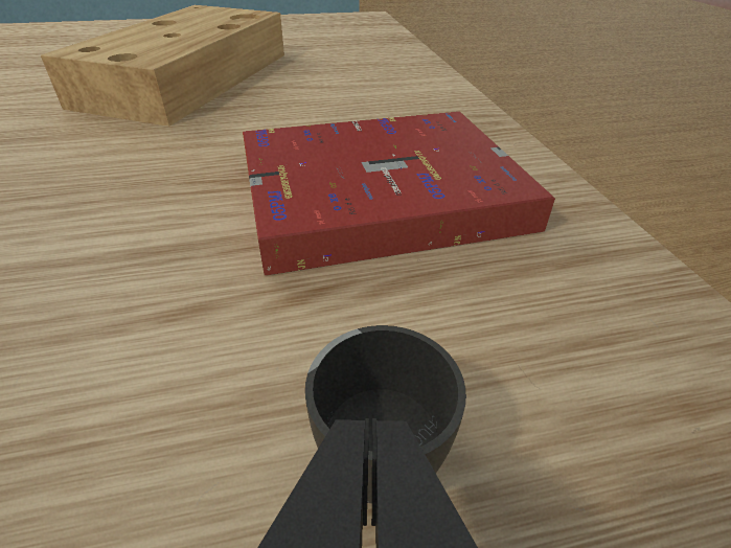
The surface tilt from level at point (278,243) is 89°.
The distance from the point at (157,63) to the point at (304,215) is 21cm.
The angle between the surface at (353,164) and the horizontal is 0°.
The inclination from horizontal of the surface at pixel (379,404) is 0°.
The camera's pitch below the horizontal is 41°.
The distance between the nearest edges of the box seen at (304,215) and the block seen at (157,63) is 9cm.
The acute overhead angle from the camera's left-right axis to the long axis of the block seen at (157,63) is 72°.
